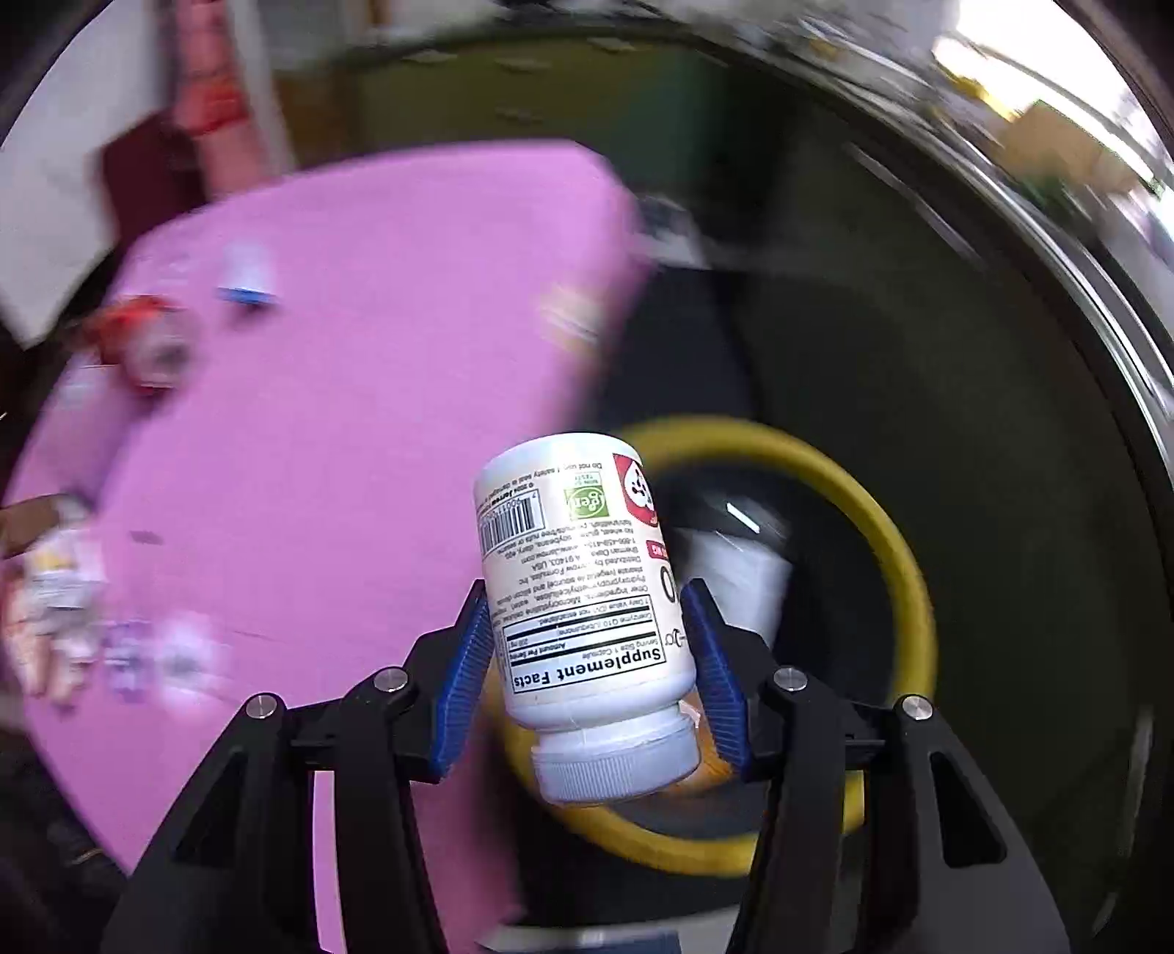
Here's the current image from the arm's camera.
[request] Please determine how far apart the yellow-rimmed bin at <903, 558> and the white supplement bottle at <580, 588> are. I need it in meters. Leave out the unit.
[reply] 0.215
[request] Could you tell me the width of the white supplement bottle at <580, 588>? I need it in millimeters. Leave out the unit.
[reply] 41
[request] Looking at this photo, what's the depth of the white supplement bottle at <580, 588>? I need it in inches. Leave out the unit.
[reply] 3.5
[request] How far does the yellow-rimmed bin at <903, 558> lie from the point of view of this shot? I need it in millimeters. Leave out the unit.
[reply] 204
